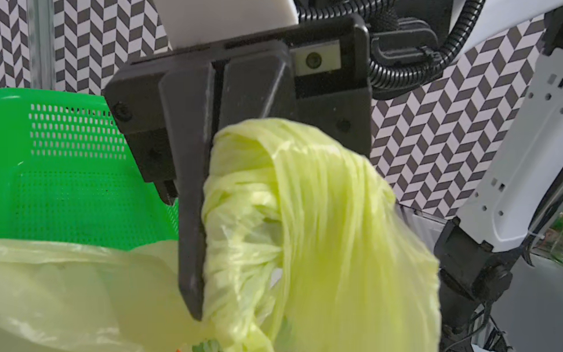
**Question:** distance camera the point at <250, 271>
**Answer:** Approximately 10.1 cm

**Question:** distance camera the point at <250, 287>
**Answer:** Approximately 10.0 cm

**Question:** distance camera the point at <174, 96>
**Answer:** Approximately 13.2 cm

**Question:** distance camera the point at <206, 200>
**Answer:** Approximately 10.6 cm

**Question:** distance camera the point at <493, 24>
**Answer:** Approximately 27.7 cm

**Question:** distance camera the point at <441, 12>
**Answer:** Approximately 24.0 cm

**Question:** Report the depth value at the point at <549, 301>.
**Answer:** Approximately 68.4 cm

